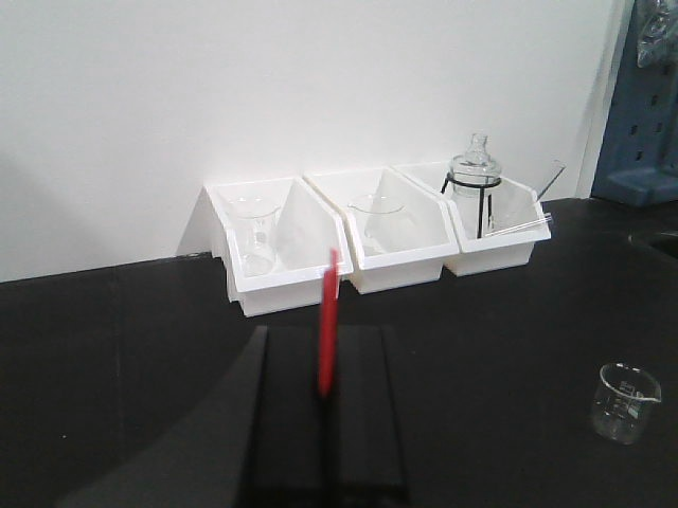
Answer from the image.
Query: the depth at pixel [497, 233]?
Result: Around 33.3 inches.
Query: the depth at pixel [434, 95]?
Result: Around 34.5 inches.
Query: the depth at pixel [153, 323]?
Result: Around 25.5 inches.
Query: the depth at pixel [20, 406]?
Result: Around 20.3 inches.
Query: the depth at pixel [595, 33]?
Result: Around 37.3 inches.
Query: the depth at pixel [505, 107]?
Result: Around 37.0 inches.
